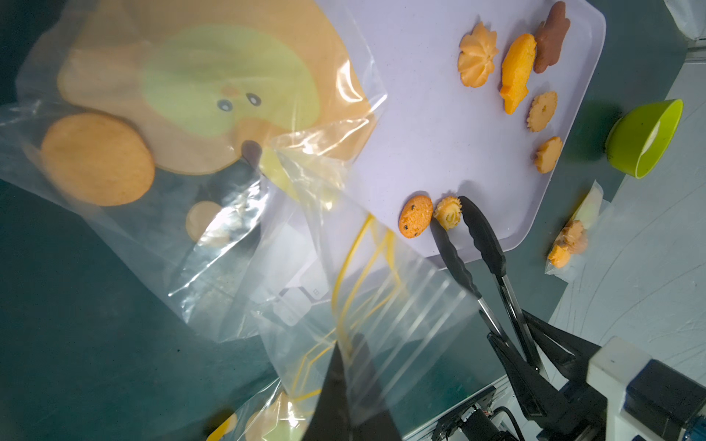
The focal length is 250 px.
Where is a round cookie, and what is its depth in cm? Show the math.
Pixel: (98, 158)
Endpoints: (81, 201), (115, 118)
Size in pixels = sqrt((115 - 81)**2 + (201 - 118)**2) = 90 px
Actual size ~ 4.5 cm
Depth = focal length * actual size / size in pixels = 250 * 4.5 / 90 = 12.5 cm
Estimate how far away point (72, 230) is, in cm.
13.1
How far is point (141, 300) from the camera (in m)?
0.160
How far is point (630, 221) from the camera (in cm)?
54.6
